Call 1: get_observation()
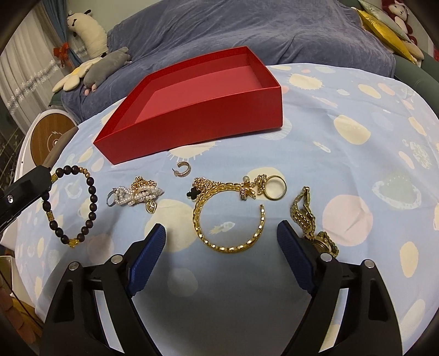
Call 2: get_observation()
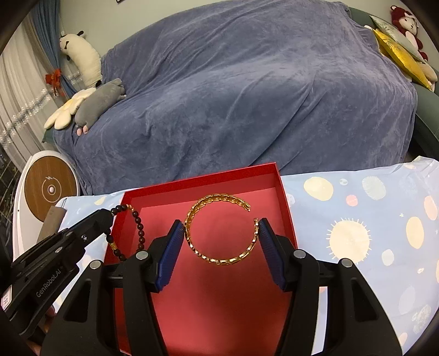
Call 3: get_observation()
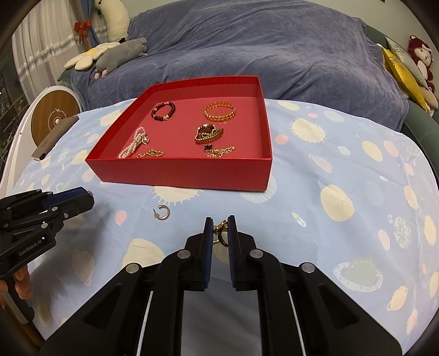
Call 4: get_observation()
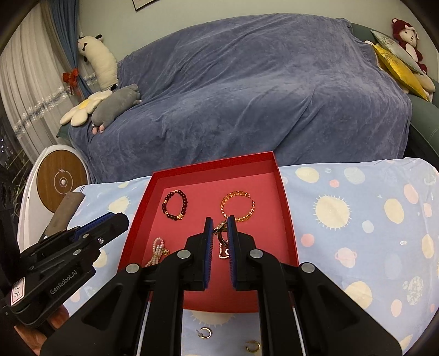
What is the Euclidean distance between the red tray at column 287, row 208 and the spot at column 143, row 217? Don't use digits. two hundred thirty-eight millimetres
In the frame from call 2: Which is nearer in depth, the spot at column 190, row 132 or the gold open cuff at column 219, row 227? the gold open cuff at column 219, row 227
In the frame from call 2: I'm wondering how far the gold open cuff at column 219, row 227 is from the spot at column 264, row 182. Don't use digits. eighty-six millimetres
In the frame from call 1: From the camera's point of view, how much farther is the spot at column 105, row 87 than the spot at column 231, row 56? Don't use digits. four hundred eighty-six millimetres
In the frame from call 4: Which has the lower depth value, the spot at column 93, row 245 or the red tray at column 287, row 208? the spot at column 93, row 245
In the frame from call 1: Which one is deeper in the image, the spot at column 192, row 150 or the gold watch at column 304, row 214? the spot at column 192, row 150
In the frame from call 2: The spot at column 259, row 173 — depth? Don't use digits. two hundred sixteen millimetres
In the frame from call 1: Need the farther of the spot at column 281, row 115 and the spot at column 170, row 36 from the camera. the spot at column 170, row 36
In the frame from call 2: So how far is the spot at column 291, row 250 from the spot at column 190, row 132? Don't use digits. six hundred forty-three millimetres
